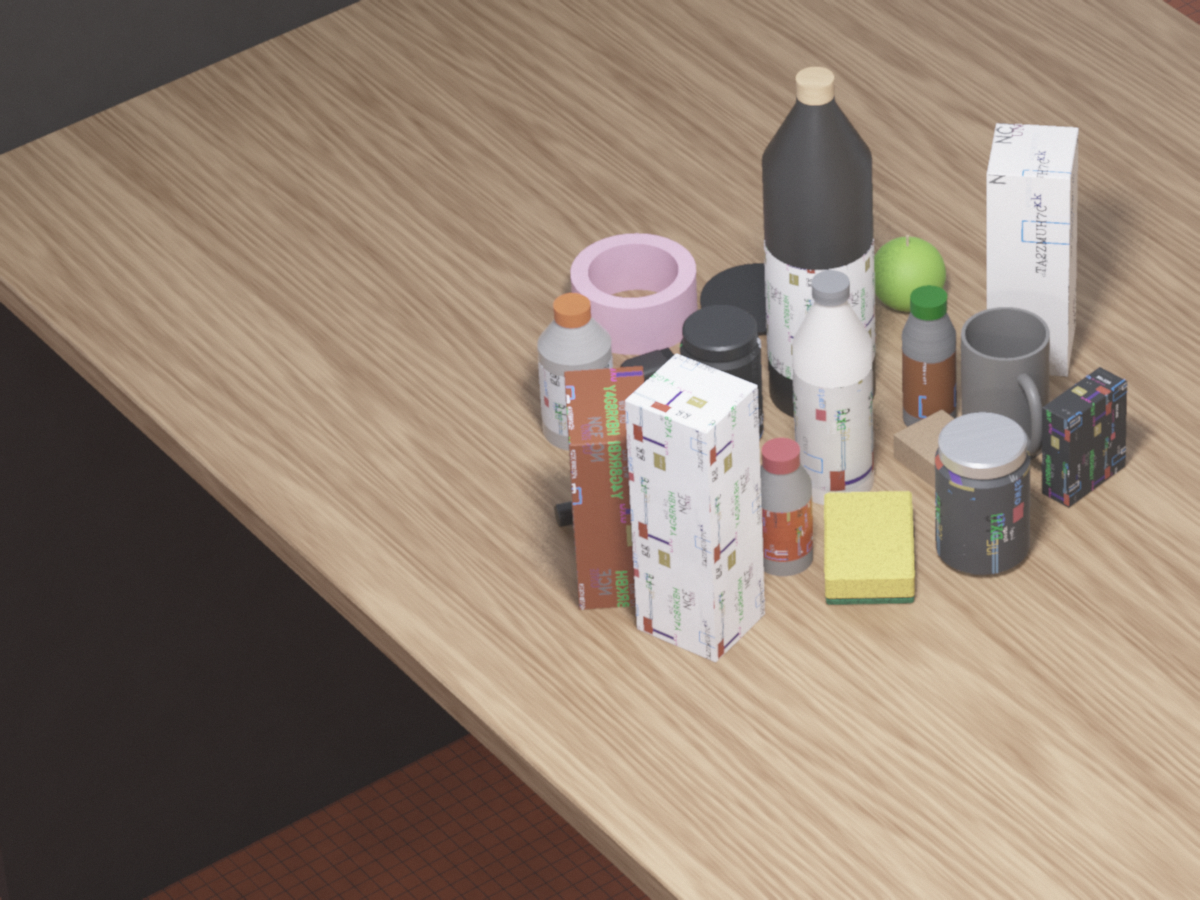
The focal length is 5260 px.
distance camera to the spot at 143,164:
462 cm
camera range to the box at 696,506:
398 cm
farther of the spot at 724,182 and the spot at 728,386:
The spot at 724,182
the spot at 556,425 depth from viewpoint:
427 cm
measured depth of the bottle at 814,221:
417 cm
